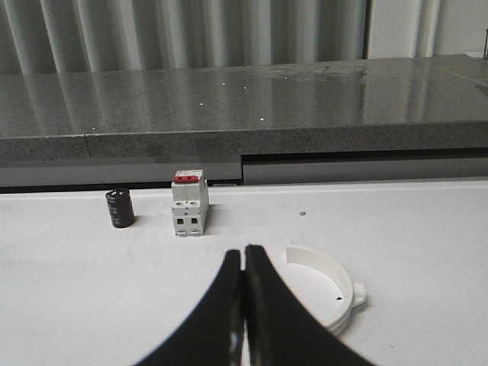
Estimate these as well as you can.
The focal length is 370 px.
the cylinder depth value (meters)	0.49
left or right the cylinder	left
